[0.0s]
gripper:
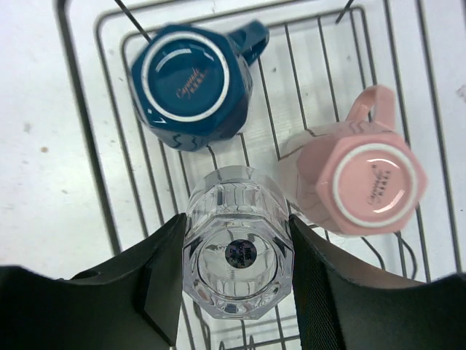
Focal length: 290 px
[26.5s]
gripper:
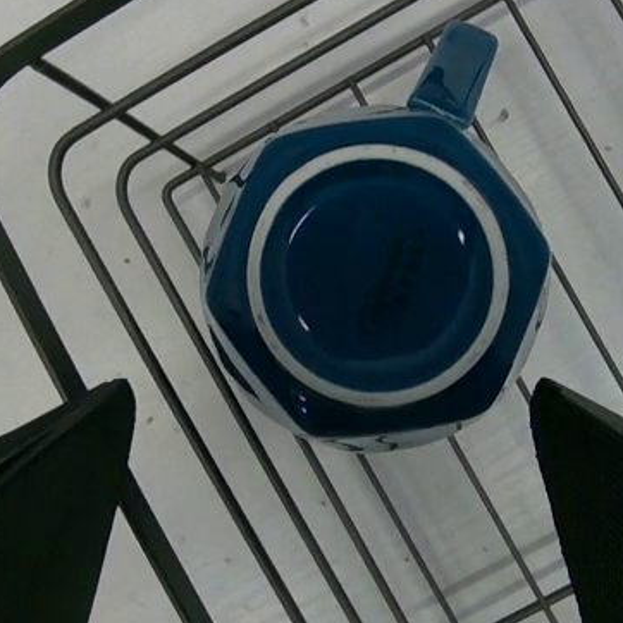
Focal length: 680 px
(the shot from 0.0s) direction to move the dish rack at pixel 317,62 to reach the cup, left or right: left
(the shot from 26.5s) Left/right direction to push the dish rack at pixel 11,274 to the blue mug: right.
